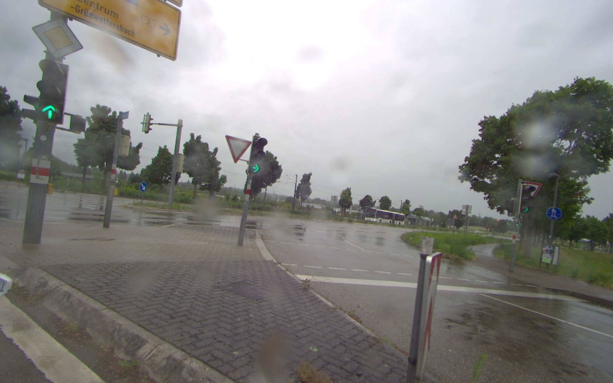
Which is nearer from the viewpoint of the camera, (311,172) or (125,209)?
(125,209)

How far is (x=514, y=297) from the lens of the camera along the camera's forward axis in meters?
7.97

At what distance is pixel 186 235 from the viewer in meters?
10.1

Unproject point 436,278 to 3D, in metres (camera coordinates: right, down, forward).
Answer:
(3.72, 2.17, 9.11)

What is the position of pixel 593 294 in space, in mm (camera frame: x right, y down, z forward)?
(8614, 2743, 9502)

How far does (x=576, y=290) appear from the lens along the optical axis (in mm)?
9762

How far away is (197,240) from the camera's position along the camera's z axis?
31.2ft

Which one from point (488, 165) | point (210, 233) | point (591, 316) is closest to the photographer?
point (591, 316)

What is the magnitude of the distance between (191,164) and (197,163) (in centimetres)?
88

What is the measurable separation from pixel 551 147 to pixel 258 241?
14.4 metres

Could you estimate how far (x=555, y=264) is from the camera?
14.9m

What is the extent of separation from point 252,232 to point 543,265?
49.9ft

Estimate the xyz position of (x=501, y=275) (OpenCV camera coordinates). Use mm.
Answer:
(7268, 2747, 11856)

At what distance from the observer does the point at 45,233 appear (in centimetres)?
727

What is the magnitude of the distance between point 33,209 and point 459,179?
21.9 meters

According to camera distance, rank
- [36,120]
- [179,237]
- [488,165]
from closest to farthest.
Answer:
1. [36,120]
2. [179,237]
3. [488,165]

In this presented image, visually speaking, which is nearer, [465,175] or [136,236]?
[136,236]

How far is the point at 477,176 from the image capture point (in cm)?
1979

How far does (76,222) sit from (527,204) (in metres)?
16.3

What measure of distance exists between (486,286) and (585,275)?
9.81 m

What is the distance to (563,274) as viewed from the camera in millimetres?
14344

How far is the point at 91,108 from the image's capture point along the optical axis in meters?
36.2

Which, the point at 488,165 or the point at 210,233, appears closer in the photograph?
the point at 210,233
